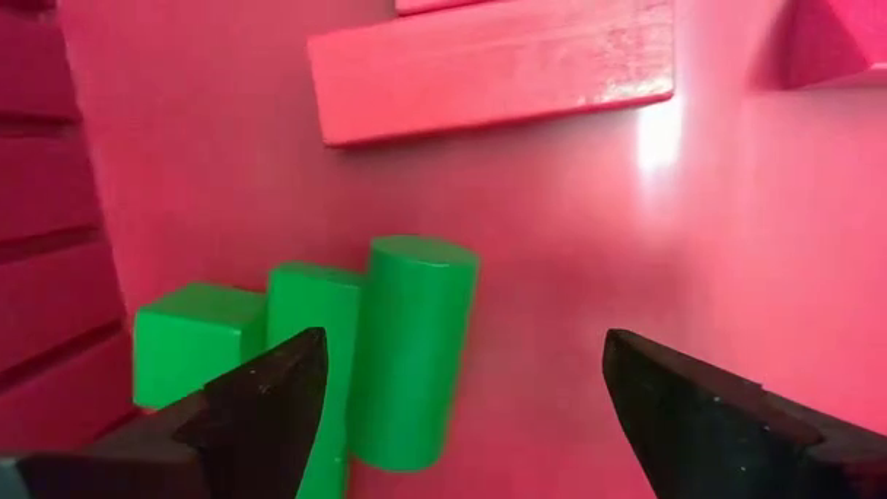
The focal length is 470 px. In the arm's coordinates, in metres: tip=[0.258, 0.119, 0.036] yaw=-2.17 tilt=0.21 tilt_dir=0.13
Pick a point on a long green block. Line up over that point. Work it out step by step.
Long green block: at (417, 292)
Spot straight below the gripper: (471, 330)
Error right in the picture: about -0.013 m
Error up in the picture: about 0.012 m
Picture right, in the arm's axes = (cos(yaw), sin(yaw)) = (cos(-2.17), sin(-2.17)) = (-0.564, -0.826)
Picture up, in the arm's axes = (-sin(yaw), cos(yaw)) = (0.826, -0.564)
Move = error right * picture right + error up * picture up = -0.013 * (-0.564, -0.826) + 0.012 * (0.826, -0.564) = (0.017, 0.004) m
New position = tip + move = (0.258, 0.119) + (0.017, 0.004) = (0.275, 0.123) m
Length of the move = sqrt(0.017^2 + 0.004^2) = 0.017 m
Lined up before moving (within 0.02 m)? 0.017 < 0.02, so yes
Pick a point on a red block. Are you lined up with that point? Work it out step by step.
Red block: at (496, 63)
Spot straight below the gripper: (471, 330)
Error right in the picture: about 0.004 m
Error up in the picture: about 0.068 m
Picture right, in the arm's axes = (cos(yaw), sin(yaw)) = (cos(-2.17), sin(-2.17)) = (-0.564, -0.826)
Picture up, in the arm's axes = (-sin(yaw), cos(yaw)) = (0.826, -0.564)
Move = error right * picture right + error up * picture up = 0.004 * (-0.564, -0.826) + 0.068 * (0.826, -0.564) = (0.054, -0.042) m
New position = tip + move = (0.258, 0.119) + (0.054, -0.042) = (0.312, 0.077) m
Length of the move = sqrt(0.054^2 + (-0.042)^2) = 0.068 m
Lined up (within 0.02 m)? 0.068 >= 0.02, so no
